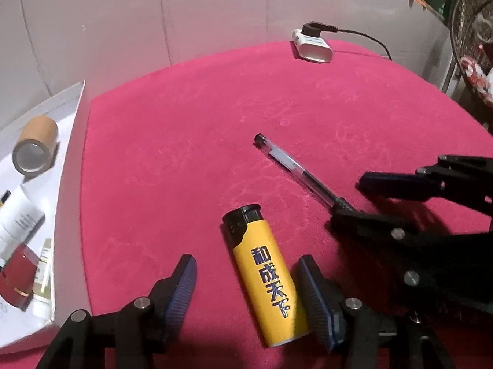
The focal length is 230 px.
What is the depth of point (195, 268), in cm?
11.4
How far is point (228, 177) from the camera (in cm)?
15.9
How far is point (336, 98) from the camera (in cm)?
22.7
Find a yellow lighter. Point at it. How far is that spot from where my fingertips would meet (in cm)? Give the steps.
Where the fingertips would meet: at (244, 266), depth ~ 13.1 cm
Yellow lighter: at (279, 311), depth ~ 9.1 cm
Ahead = object depth - fingertip depth = 9.1 - 13.1 = -4.0 cm
Right of the fingertips ~ 1.6 cm
Down from the fingertips ~ 1.1 cm
Total distance = sqrt(ahead**2 + right**2 + down**2) = sqrt((-4.0)**2 + 1.6**2 + 1.1**2) = 4.4 cm
